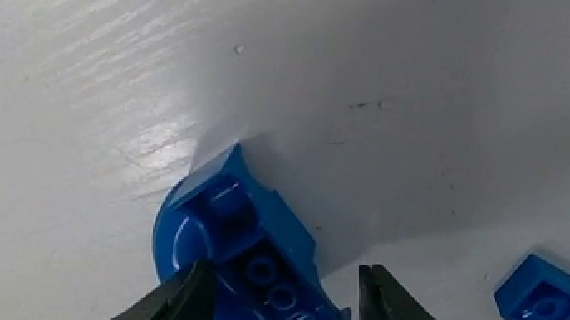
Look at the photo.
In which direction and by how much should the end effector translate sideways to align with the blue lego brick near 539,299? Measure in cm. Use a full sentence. The left/right displacement of the blue lego brick near 539,299 relative to the tool tip is 6.2 centimeters right.
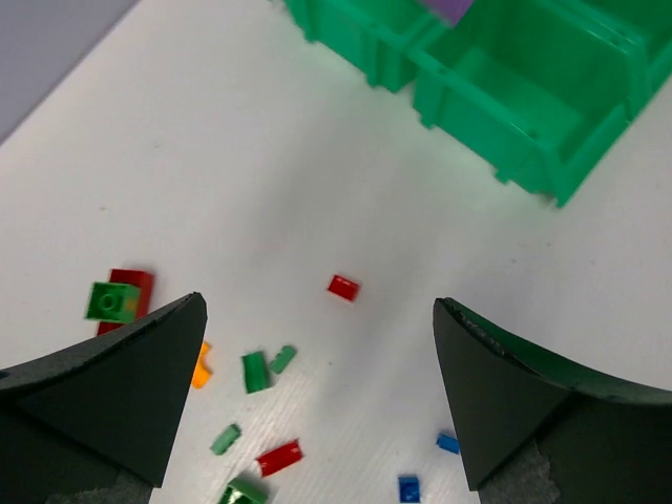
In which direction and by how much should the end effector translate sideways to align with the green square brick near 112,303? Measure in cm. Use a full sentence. The left/right displacement of the green square brick near 112,303 relative to the tool tip is 17.9 centimeters left.
